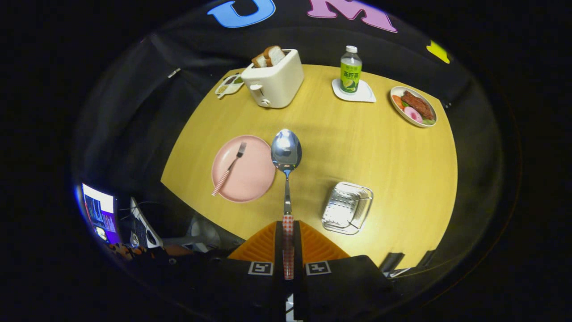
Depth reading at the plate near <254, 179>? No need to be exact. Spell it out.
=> thirty-nine centimetres
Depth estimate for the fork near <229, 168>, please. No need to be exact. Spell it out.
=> forty centimetres
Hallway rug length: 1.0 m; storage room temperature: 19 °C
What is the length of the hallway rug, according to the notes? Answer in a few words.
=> 1.0 m
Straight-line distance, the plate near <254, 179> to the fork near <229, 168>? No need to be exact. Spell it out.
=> nine centimetres
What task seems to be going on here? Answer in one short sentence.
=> The gripper seems to be moving a spoon over a table set with food and dishes.
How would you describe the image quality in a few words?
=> Wide fisheye view with dark edges
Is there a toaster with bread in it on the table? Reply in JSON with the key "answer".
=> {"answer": "yes"}
